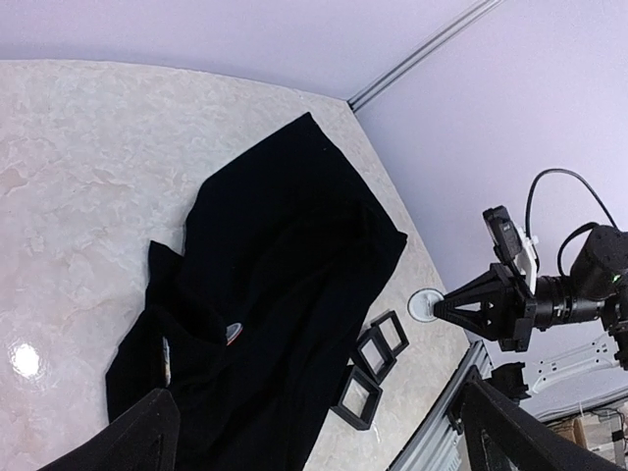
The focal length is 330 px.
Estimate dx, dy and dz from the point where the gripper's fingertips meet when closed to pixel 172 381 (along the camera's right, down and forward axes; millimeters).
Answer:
(-114, 67, 154)

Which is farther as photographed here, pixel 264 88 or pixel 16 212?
pixel 264 88

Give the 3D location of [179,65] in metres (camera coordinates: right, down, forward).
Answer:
(-0.224, -0.281, 0.502)

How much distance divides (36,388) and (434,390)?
61.5cm

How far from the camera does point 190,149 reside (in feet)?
1.453

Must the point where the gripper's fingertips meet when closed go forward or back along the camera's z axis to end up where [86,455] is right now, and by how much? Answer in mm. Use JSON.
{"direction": "back", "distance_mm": 37}

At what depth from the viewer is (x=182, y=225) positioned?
1.266 ft

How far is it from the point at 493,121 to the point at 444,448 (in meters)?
0.711

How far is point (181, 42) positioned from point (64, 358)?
0.467m

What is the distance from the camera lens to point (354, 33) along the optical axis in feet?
2.063

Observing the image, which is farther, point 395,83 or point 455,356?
point 395,83

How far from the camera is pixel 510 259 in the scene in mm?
303

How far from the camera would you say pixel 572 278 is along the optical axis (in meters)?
0.297

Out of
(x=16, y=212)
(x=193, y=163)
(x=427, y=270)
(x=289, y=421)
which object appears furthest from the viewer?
(x=427, y=270)

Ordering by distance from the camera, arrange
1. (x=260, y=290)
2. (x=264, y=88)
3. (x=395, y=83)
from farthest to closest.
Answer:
(x=395, y=83) > (x=264, y=88) > (x=260, y=290)

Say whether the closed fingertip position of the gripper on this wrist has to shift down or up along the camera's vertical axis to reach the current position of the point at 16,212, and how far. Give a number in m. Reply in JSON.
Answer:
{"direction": "up", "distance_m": 0.073}

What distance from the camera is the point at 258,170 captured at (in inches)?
20.23

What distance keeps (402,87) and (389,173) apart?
9.33 inches

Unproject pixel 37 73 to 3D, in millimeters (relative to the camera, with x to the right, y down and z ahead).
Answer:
(-353, -205, 309)

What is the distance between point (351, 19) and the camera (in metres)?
0.578

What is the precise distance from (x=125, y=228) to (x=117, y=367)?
0.148m

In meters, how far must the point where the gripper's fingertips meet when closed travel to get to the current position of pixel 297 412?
0.309

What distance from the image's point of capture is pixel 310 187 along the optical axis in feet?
1.913

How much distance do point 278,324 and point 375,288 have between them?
0.217 m

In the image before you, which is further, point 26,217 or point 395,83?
point 395,83

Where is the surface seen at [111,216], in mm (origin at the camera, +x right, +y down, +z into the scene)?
(-216, -18, 326)

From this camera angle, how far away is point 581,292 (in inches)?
10.92
